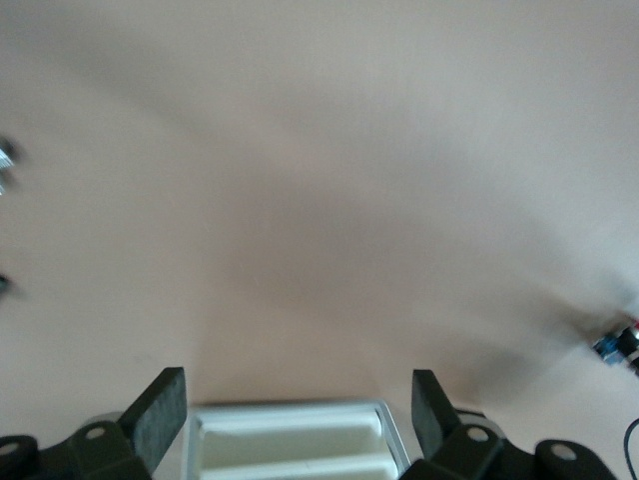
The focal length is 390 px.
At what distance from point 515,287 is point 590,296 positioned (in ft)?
0.438

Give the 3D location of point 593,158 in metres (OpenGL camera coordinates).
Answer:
(0.296, 0.094, -0.419)

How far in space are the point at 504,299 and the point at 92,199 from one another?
19.55 inches

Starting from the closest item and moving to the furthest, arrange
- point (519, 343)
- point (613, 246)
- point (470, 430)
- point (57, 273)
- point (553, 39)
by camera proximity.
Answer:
point (470, 430)
point (553, 39)
point (57, 273)
point (613, 246)
point (519, 343)

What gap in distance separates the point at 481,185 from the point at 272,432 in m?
0.434

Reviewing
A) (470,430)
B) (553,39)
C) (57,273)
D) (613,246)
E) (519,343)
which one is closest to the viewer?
(470,430)

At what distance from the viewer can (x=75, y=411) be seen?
488 mm

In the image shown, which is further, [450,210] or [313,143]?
[450,210]

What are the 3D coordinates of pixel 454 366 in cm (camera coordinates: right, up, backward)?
(19.9, -18.3, -57.9)

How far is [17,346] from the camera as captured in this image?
0.419 m

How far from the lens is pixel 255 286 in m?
0.432

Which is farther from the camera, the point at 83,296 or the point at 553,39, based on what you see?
the point at 83,296

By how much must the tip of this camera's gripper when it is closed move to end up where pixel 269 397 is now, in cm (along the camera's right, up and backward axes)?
(-6.5, -15.2, -37.7)

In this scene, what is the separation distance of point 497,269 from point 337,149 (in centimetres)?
26.7

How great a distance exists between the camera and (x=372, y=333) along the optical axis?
1.666ft

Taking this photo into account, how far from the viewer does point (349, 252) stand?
43.0 cm

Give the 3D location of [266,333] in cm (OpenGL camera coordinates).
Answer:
(-6.9, -10.9, -47.4)

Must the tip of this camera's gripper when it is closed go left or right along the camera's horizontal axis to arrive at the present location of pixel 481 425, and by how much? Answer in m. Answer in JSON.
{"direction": "right", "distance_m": 0.056}

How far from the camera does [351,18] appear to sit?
306 mm

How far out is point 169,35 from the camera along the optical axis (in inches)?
11.44

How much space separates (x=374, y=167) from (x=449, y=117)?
84mm

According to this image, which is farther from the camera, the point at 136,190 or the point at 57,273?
the point at 57,273

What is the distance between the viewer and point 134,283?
15.85 inches

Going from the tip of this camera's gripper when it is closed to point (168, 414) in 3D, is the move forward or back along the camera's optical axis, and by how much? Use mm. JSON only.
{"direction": "back", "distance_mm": 31}

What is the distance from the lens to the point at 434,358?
0.560 m

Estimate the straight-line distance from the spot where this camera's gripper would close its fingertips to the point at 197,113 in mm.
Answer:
253

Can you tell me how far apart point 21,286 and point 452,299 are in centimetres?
48.4
